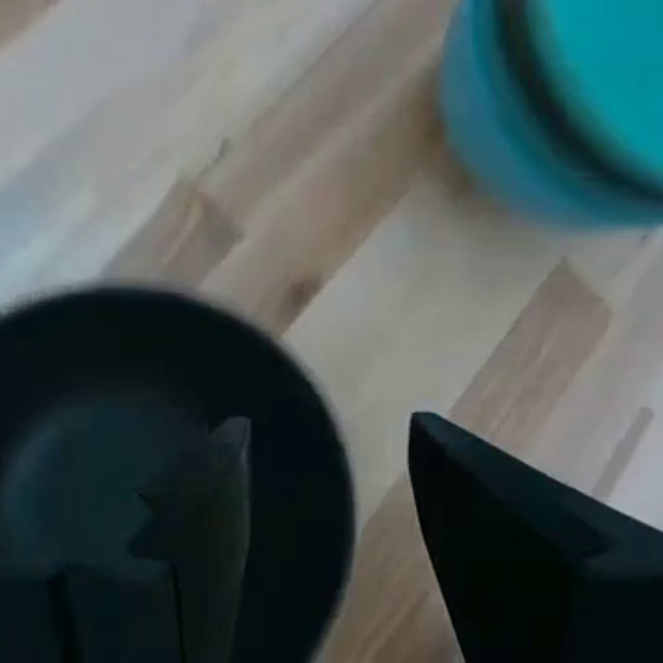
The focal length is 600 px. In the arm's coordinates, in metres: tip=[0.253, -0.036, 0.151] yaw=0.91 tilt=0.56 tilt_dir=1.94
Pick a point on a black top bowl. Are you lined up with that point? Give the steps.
Black top bowl: at (109, 347)
Going straight down, the gripper lands at: (186, 424)
Gap right in the image: about -0.036 m
Gap up in the image: about 0.029 m
Image right, in the arm's axes = (cos(yaw), sin(yaw)) = (cos(0.91), sin(0.91)) = (0.614, 0.790)
Image up, in the arm's axes = (-sin(yaw), cos(yaw)) = (-0.790, 0.614)
Move = gap right * image right + gap up * image up = -0.036 * (0.614, 0.790) + 0.029 * (-0.790, 0.614) = (-0.045, -0.011) m
Goal = tip + move = (0.253, -0.036) + (-0.045, -0.011) = (0.208, -0.047) m
Distance to move = sqrt((-0.045)^2 + (-0.011)^2) = 0.046 m
Lined up (within 0.02 m)? 0.046 >= 0.02, so no
